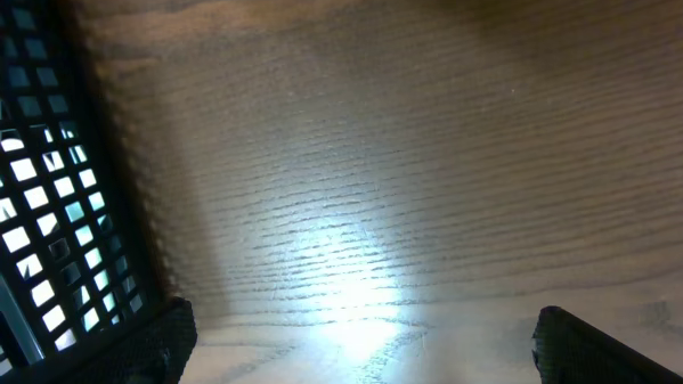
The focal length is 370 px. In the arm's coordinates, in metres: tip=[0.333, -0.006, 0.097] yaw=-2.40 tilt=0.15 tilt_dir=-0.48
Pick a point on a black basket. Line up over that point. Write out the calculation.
Black basket: at (82, 297)
Spot straight below the gripper: (372, 201)
Gap right in the picture ≈ -0.132 m
Gap up in the picture ≈ -0.033 m
Picture right, in the arm's axes = (cos(yaw), sin(yaw)) = (cos(-2.40), sin(-2.40)) = (-0.737, -0.675)
Picture up, in the arm's axes = (-sin(yaw), cos(yaw)) = (0.675, -0.737)
Move = gap right × picture right + gap up × picture up = -0.132 × (-0.737, -0.675) + (-0.033) × (0.675, -0.737) = (0.075, 0.113) m
Target = tip + move = (0.333, -0.006) + (0.075, 0.113) = (0.408, 0.107) m
Length of the move = √(0.075² + 0.113²) = 0.136 m
Already lined up (within 0.02 m)? 0.136 ≥ 0.02, so no
